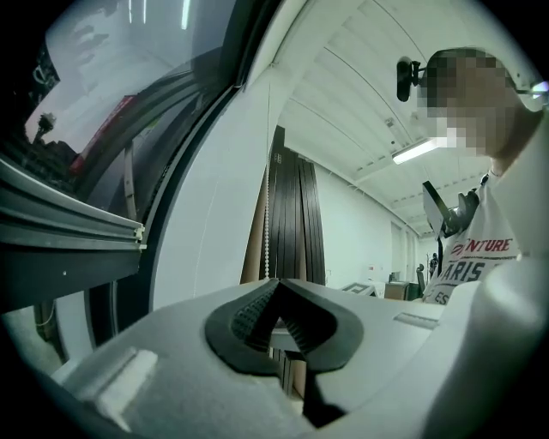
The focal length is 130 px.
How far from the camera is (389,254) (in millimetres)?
2733

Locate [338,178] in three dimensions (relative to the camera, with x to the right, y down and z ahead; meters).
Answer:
(1.241, -0.774, 2.348)

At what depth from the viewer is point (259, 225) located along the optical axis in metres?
0.478

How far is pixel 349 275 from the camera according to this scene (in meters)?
1.963

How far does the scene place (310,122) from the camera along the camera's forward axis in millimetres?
1513

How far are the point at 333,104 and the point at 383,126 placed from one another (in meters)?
0.763

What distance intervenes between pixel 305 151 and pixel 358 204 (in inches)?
61.61

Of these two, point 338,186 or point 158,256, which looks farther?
point 338,186

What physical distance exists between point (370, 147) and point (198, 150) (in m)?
2.326

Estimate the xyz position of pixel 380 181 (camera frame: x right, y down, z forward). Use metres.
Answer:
(2.287, -0.799, 2.310)

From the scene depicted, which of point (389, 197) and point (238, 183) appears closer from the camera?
point (238, 183)

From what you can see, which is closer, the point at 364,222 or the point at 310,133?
the point at 310,133

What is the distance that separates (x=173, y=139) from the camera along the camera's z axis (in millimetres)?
285

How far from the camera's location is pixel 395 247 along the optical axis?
3.014 meters

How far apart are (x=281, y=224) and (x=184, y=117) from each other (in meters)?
0.590

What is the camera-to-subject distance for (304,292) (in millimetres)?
82

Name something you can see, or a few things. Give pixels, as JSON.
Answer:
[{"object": "rail", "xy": [69, 227]}, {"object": "chain", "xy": [267, 231]}]

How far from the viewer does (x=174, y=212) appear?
32.3cm
